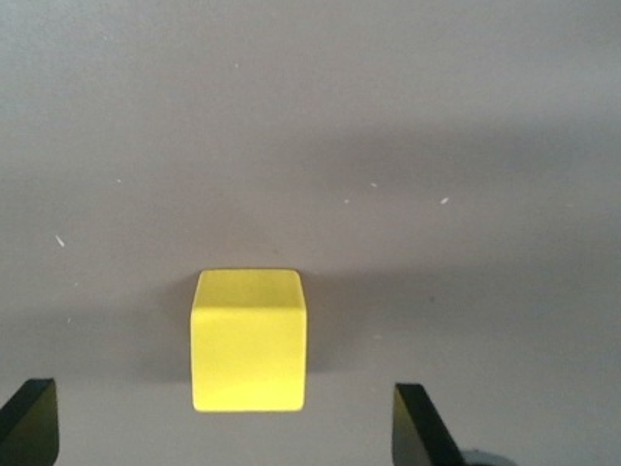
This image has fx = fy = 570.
Query: Verify: width of the block > 85 mm?
Result: No.
Query: distance from camera to the block in millimetres?
Result: Approximately 249 mm.
